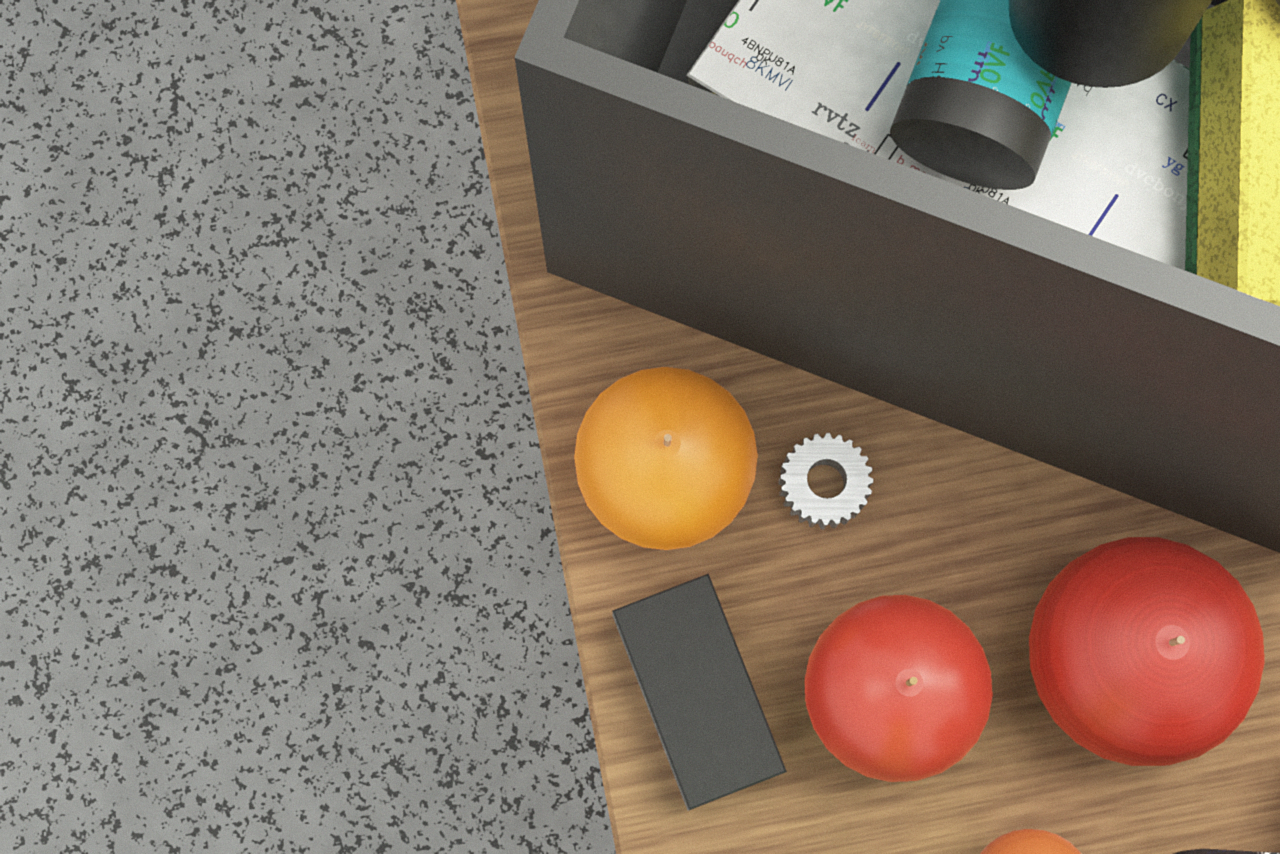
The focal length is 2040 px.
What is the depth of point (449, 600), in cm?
162.9
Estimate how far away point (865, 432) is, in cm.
75.1
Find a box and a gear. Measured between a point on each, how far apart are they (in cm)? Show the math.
Box: at (698, 692), depth ≈ 71.1 cm
Gear: at (833, 458), depth ≈ 73.6 cm
Difference in the image plane ≈ 9.5 cm
Depth difference = 73.6 - 71.1 = 2.5 cm
Distance = √(difference in the image plane² + depth difference²) = √(9.5² + 2.5²) = 9.8 cm
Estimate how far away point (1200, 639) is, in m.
0.666
